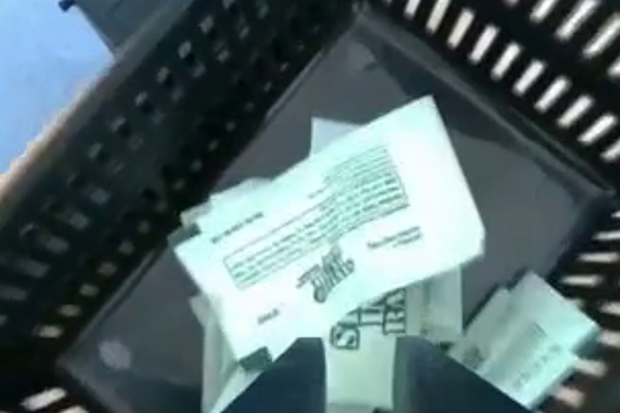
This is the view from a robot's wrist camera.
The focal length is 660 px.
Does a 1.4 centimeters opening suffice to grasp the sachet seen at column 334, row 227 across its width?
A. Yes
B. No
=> B
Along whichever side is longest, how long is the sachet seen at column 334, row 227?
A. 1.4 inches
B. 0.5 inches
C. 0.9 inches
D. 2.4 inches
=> D
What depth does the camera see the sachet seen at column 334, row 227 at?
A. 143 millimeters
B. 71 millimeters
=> A
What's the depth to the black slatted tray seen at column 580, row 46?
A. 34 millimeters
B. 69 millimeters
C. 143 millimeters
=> C
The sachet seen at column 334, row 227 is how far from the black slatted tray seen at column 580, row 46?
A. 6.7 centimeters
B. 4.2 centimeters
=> A
